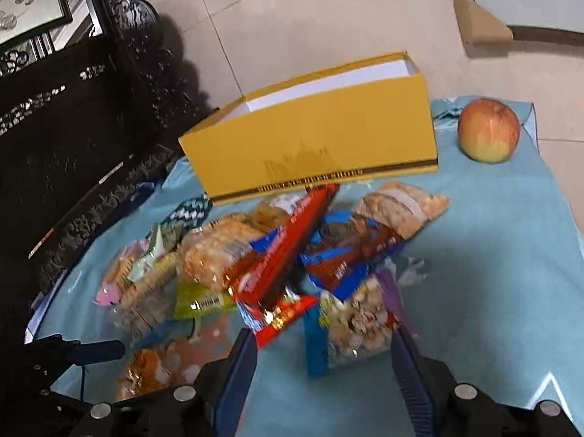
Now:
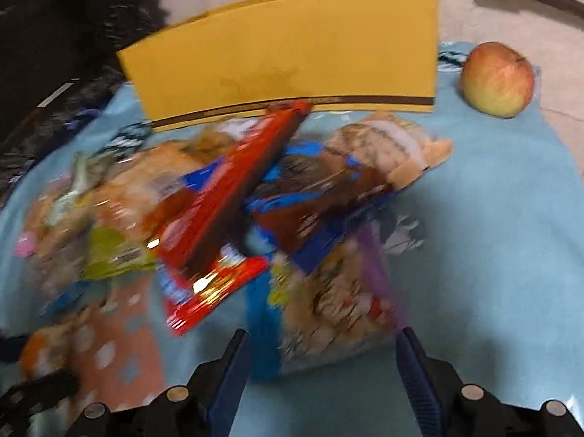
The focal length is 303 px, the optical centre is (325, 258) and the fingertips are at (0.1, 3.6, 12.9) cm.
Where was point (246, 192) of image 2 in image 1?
[298, 251]
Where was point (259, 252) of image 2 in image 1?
[311, 291]
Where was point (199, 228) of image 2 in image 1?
[267, 278]
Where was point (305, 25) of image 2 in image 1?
[327, 114]
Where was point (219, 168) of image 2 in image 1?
[277, 236]
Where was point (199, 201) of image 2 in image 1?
[265, 259]
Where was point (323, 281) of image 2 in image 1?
[354, 306]
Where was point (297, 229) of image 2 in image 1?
[335, 273]
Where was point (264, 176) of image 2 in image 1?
[310, 239]
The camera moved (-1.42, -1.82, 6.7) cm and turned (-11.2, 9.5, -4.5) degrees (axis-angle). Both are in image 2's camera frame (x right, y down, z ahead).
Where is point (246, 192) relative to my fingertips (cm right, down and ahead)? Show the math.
Same point in image 1: (298, 251)
Lens distortion: small
Without the rotation = (298, 251) rotated by (11.2, -9.5, 4.5) degrees = (248, 185)
Parallax in y = 185 - 192 = -7 px, too small to triangulate
Depth by eye: about 14.9 cm
Right of the camera: about -4.1 cm
Down from the camera: about -3.4 cm
From the fingertips = (right, down, depth) - fingertips = (-4.1, -3.4, 14.9) - (0.1, 3.6, 12.9) = (-4.2, -7.0, 2.0) cm
Would closing now pinch that exact spot? no
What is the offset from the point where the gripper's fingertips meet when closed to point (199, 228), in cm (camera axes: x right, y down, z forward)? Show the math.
Same point in image 1: (267, 278)
Lens distortion: too large to triangulate
Depth by eye: about 13.6 cm
Right of the camera: about -6.1 cm
Down from the camera: about -1.4 cm
From the fingertips = (right, down, depth) - fingertips = (-6.1, -1.4, 13.6) - (0.1, 3.6, 12.9) = (-6.2, -5.0, 0.7) cm
Would closing now pinch that exact spot? no
